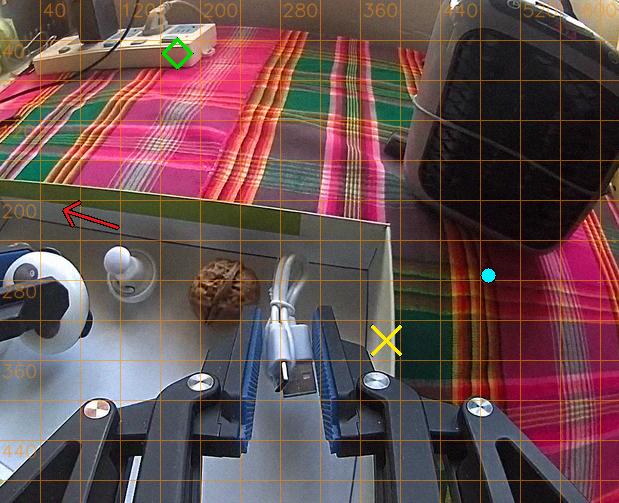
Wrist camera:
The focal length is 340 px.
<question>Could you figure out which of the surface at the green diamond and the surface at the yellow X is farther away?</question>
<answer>The surface at the green diamond.</answer>
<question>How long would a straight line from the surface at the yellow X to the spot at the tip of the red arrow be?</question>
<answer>17.5 centimetres.</answer>
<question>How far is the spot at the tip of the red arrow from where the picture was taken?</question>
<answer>15.3 centimetres.</answer>
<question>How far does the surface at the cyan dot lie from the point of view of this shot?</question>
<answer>17.3 centimetres.</answer>
